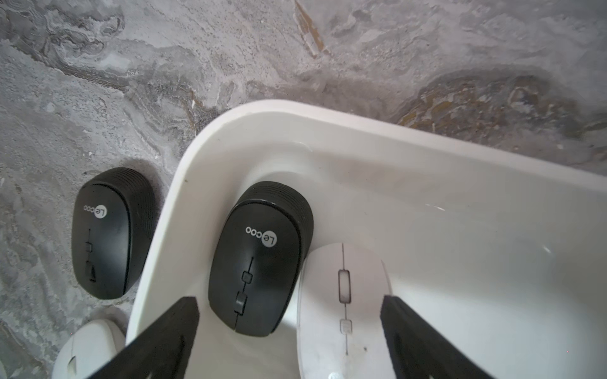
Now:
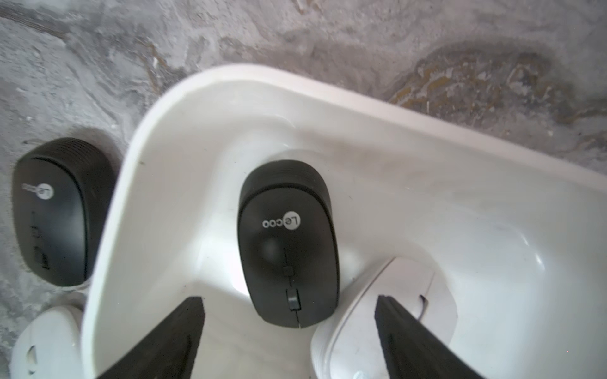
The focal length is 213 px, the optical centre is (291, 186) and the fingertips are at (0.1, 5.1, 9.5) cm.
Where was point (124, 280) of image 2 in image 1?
[164, 284]
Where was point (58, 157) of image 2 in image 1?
[113, 182]
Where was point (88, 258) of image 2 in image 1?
[128, 272]
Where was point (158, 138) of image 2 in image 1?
[200, 161]
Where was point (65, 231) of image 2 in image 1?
[113, 247]
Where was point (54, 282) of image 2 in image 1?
[97, 296]
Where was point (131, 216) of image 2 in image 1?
[174, 227]
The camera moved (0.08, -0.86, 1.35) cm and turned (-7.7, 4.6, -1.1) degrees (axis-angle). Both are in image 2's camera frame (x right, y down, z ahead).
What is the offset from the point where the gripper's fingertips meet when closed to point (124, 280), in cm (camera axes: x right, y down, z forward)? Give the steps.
Match in image 1: (164, 284)
Lens distortion: small
With the camera's turn undone = (164, 284) rotated by (7.7, -4.6, 1.1) degrees = (145, 253)
Disparity in y = 253 - 280 = -27 px
Pixels from centre = 253 - 186 = 67 px
Depth = (focal length · move down - pixels from centre · move ahead) / disparity = (213 · (-0.86) - 67 · 1.35) / (-27) = (-183.18 - 90.45) / (-27) = -273.63 / (-27) = 10.1 cm
Right of the camera ≈ -7.9 cm
Down from the camera ≈ 4.2 cm
From the fingertips = (right, down, depth) - fingertips = (-7.9, 4.2, 10.1) - (0.1, 5.1, 9.5) = (-8.0, -0.9, 0.6) cm
Between the fingers? no
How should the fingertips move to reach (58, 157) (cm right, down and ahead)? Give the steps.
Match in image 1: (113, 182)
Lens distortion: small
With the camera's turn undone = (113, 182) rotated by (7.7, -4.6, 1.1) degrees = (79, 148)
Disparity in x = 79 - 58 = 21 px
Pixels from centre = 79 - 291 = -212 px
Depth = (focal length · move right - pixels from centre · move ahead) / disparity = (213 · 0.08 - (-212) · 1.35) / 21 = (17.04 - (-286.2)) / 21 = 303.24 / 21 = 14.4 cm
Right of the camera = (x - centre x) · depth / focal length = (58 - 291) · 14.4 / 213 = -15.8 cm
Down from the camera = (y - centre y) · depth / focal length = (157 - 186) · 14.4 / 213 = -2.0 cm
From the fingertips = (right, down, depth) - fingertips = (-15.8, -2.0, 14.4) - (0.1, 5.1, 9.5) = (-15.9, -7.1, 4.9) cm
Between the fingers? no
